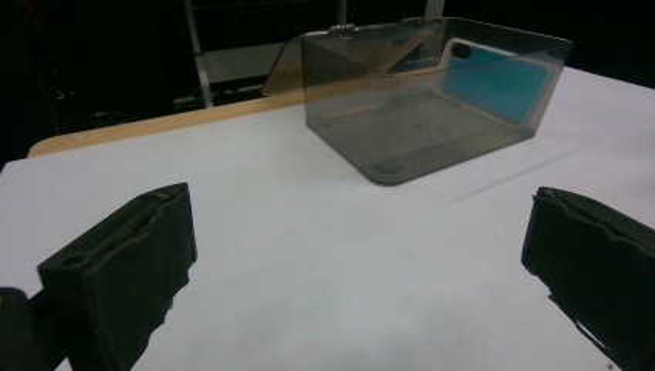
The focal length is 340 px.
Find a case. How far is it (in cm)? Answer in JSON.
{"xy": [428, 88], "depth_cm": 25.6}
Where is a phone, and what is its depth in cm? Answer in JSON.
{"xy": [495, 81], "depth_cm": 29.1}
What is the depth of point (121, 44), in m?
1.432
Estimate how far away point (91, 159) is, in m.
0.339
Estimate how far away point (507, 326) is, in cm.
18.9
